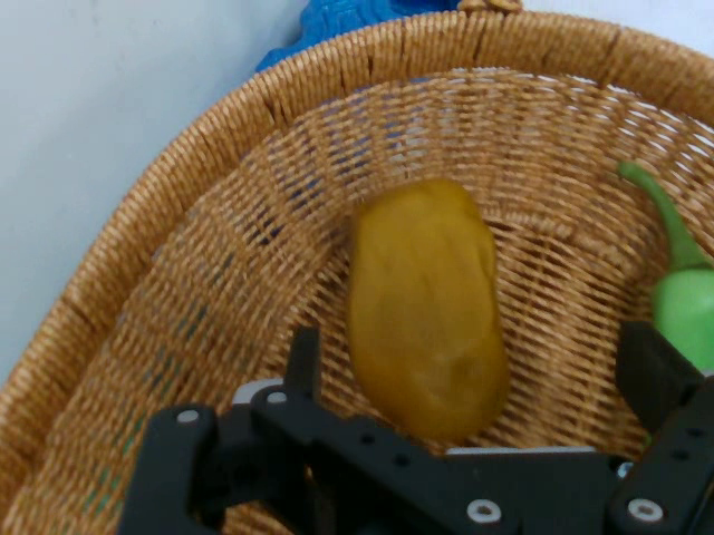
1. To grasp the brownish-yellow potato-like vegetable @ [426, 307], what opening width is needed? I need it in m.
0.049 m.
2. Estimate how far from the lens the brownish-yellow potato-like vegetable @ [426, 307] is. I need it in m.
0.215 m.
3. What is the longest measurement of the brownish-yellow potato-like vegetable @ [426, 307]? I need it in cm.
9.0 cm.
